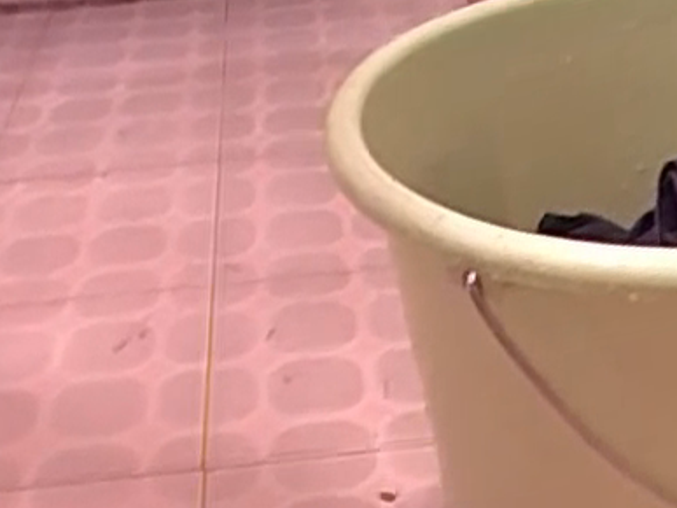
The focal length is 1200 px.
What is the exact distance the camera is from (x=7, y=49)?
1.53m

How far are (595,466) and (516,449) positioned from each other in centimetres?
4.3

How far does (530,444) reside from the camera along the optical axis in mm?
532

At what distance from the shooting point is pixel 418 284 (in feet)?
1.70

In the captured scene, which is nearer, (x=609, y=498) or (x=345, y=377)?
(x=609, y=498)

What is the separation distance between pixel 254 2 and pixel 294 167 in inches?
17.95

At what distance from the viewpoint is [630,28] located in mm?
693

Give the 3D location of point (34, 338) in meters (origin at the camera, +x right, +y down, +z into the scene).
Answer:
(-0.245, 0.069, 0.980)

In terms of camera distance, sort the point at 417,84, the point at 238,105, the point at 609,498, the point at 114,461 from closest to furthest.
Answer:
the point at 609,498 < the point at 417,84 < the point at 114,461 < the point at 238,105

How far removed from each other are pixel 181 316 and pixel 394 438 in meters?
0.24

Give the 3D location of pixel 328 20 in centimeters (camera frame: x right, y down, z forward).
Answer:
(-1.3, -30.7, 160.6)

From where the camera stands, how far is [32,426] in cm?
89.0

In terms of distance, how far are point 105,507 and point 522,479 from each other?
1.148 feet

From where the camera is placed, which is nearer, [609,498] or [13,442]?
[609,498]

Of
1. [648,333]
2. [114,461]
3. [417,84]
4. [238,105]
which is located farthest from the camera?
[238,105]

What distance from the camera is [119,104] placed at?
136.8 cm

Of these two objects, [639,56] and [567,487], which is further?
[639,56]

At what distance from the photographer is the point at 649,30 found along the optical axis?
0.69 metres

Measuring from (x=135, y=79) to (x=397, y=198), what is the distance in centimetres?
102.0

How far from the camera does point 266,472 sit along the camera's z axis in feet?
2.70

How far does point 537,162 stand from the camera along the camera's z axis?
753mm

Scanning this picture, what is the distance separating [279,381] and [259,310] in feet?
0.31

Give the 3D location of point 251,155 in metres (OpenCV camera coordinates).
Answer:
(-0.089, -0.101, 1.246)
